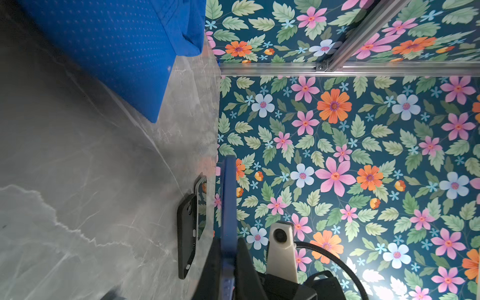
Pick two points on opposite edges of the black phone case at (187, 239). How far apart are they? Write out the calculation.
Physical size: about 16.2 cm
Edge pixels: (187, 196), (187, 274)
Size in the image = 274 - 196 = 78 px
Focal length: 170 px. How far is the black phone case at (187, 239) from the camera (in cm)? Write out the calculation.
Distance from the camera = focal length * physical size / size in the image = 170 * 16.2 / 78 = 35.3 cm
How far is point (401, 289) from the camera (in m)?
0.610
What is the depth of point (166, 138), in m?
0.254
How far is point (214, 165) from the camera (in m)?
0.598
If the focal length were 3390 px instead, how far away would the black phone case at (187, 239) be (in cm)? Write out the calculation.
Distance from the camera = focal length * physical size / size in the image = 3390 * 16.2 / 78 = 704.1 cm
